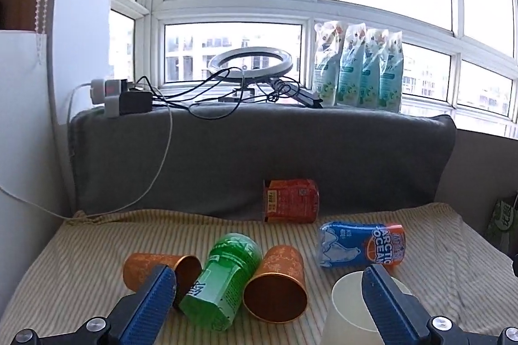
Prompt: Is the grey cushion @ (368, 159) closer to the image's left edge than to its right edge?
Response: no

Prompt: For someone standing behind the camera and looking the same way, is the grey cushion @ (368, 159) to their right or left?
Response: right

